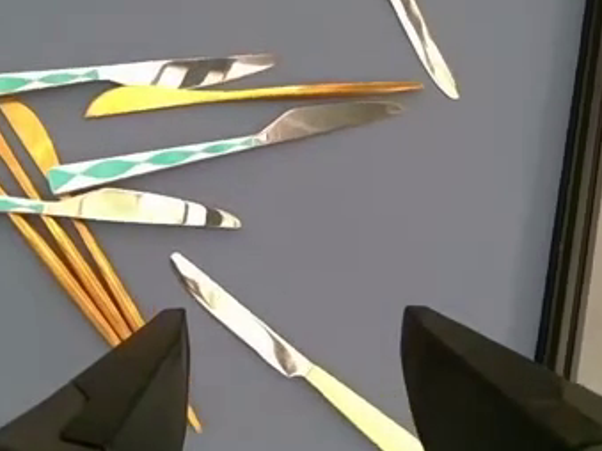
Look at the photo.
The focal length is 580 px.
What distance separates the point at (x=537, y=380) from the camera?
[a] 3.1 inches [b] 1.7 inches

a

Given the point at (x=350, y=6) and the point at (x=258, y=405), return the one closer to the camera.
[a] the point at (x=258, y=405) [b] the point at (x=350, y=6)

a

How far away does the point at (x=313, y=393) sit from the point where this was shot?
[a] 3.0 inches [b] 5.0 inches [c] 8.3 inches [d] 13.8 inches

d

What's the z-distance of the point at (x=38, y=286) from the camera?
[a] 6.1 inches [b] 3.2 inches [c] 11.7 inches

c

What's the depth to the point at (x=370, y=68)?
[a] 15.3 inches [b] 7.8 inches [c] 3.9 inches [d] 2.0 inches

a

camera to the point at (x=407, y=254) distance pls
[a] 8.1 inches [b] 15.2 inches

b

Distance from the point at (x=407, y=254) to the point at (x=38, y=286)?
[a] 19.5 inches [b] 4.1 inches [c] 8.9 inches [d] 1.9 inches

c

